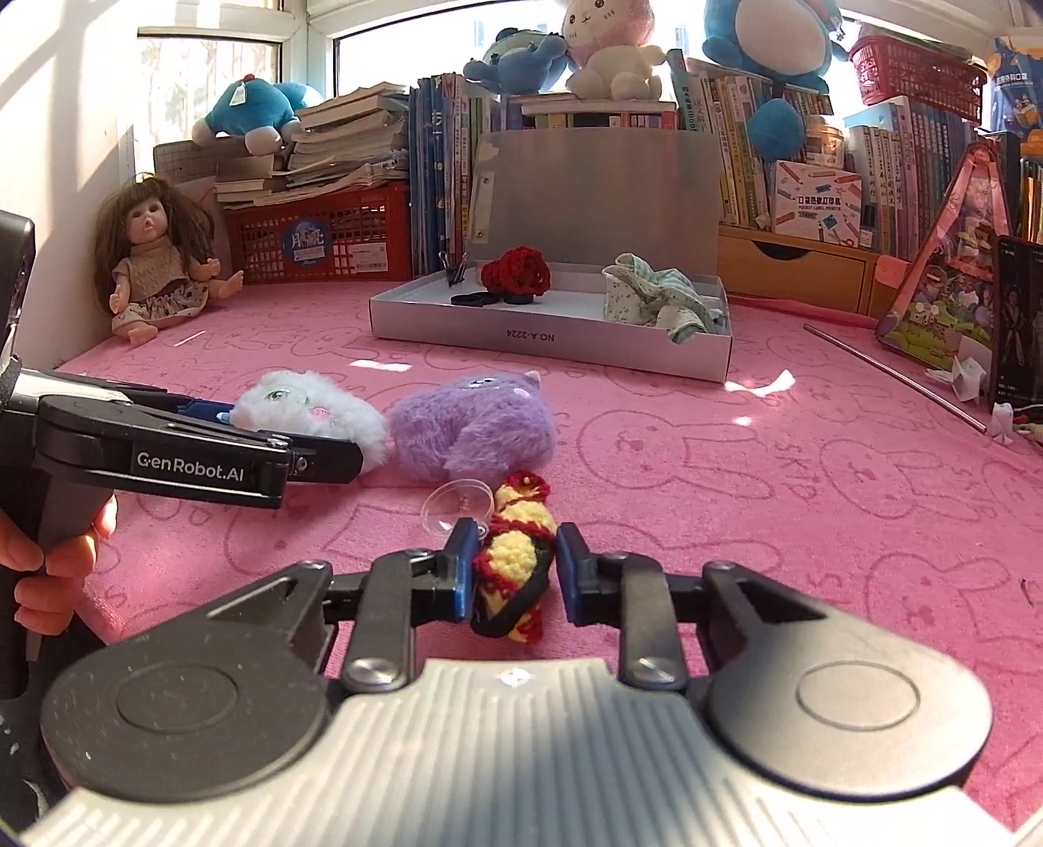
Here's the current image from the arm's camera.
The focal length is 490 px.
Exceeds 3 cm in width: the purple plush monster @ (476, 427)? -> yes
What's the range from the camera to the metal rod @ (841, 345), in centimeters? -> about 41 cm
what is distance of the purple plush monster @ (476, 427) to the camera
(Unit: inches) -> about 8 in
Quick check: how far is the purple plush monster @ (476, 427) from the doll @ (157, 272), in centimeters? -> about 61 cm
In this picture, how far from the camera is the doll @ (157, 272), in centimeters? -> about 52 cm
